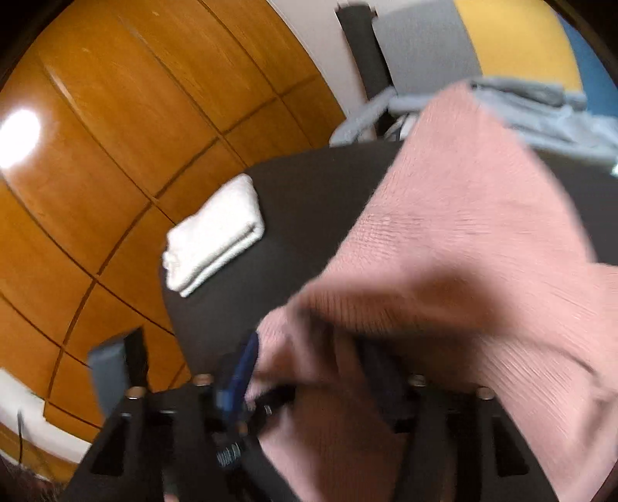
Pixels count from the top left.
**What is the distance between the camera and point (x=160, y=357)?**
Approximately 0.916m.

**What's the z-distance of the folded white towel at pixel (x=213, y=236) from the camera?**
Approximately 0.401m.

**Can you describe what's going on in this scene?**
A gripper reaches toward a large heap of soft pink fabric on a dark surface. A small folded white cloth lies nearby, with pale blue-grey fabric and a grey, yellow and blue item farther back. Shiny orange-brown tiles cover the area to the left.

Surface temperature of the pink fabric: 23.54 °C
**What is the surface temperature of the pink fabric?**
The pink fabric's surface temperature is 23.54 °C.

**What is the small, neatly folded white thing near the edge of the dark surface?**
A folded white towel or cloth.

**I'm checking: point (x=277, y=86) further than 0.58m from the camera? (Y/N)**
Y.

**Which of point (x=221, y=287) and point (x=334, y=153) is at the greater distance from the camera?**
Point (x=334, y=153).

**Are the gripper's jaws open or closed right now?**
They look open.

